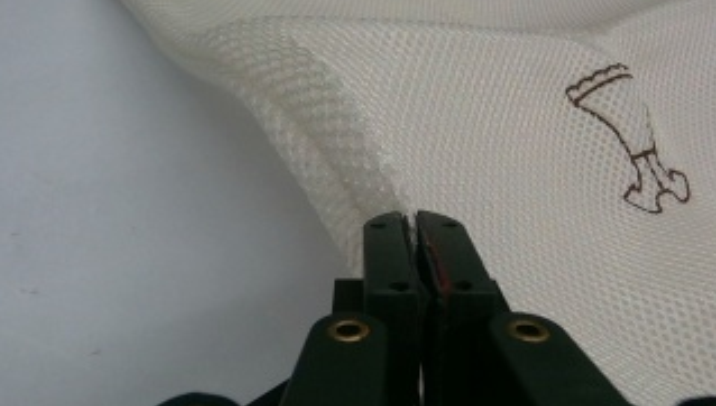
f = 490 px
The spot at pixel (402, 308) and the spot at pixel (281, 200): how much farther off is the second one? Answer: about 12.7 centimetres
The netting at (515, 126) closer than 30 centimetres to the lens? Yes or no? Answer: yes
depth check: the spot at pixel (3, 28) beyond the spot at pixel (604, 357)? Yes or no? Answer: yes
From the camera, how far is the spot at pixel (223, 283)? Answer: about 17.9 centimetres
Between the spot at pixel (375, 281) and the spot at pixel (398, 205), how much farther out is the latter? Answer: about 5.3 centimetres
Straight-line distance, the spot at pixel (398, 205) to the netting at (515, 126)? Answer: about 10.2 centimetres
